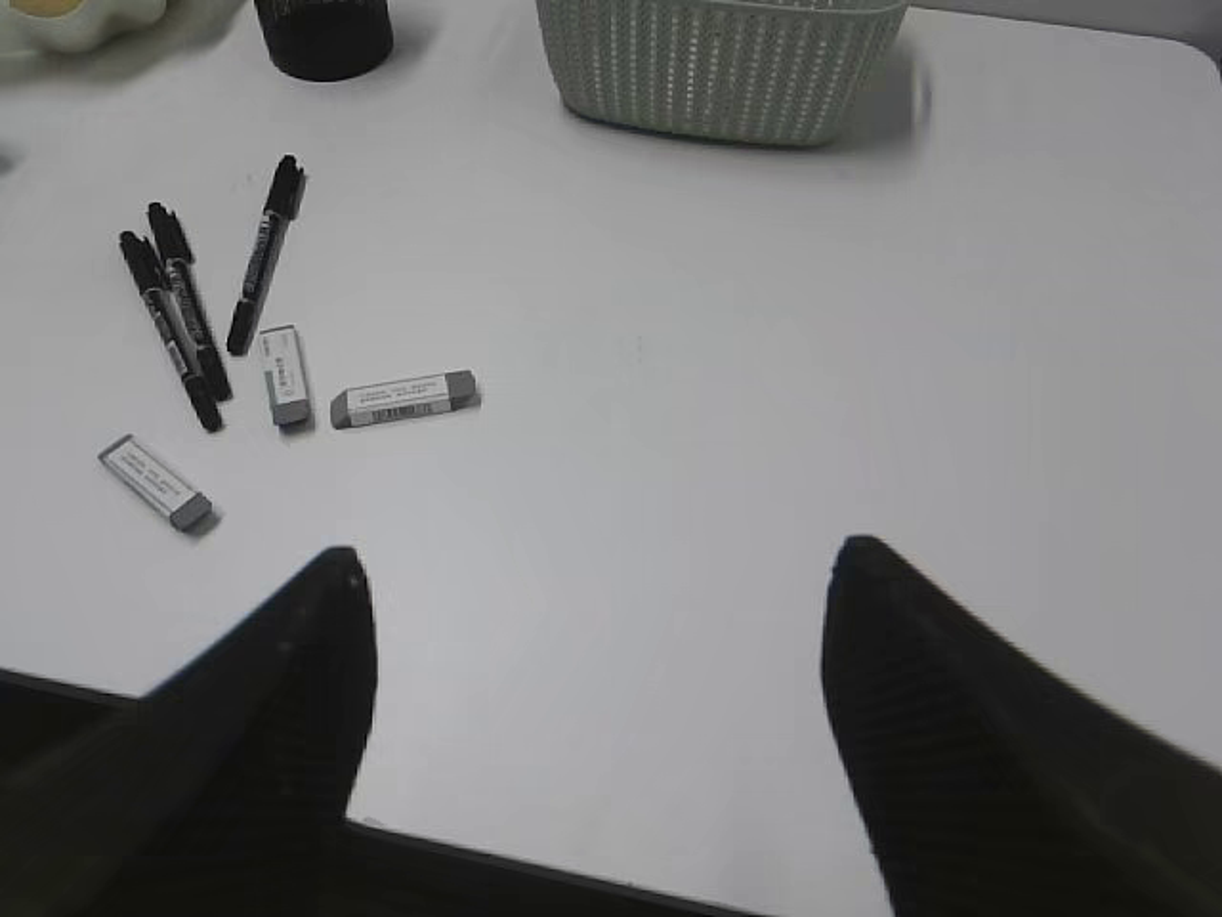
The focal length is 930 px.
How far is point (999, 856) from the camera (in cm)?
7.6
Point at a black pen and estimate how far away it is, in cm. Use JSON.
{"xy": [287, 186], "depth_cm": 49.2}
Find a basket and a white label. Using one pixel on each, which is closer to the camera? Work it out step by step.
Basket: at (766, 71), depth ~ 49.3 cm
White label: at (128, 459), depth ~ 38.4 cm
Comparison: 38.4 < 49.3
Closer: white label
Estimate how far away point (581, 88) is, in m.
0.527
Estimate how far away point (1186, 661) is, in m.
0.355
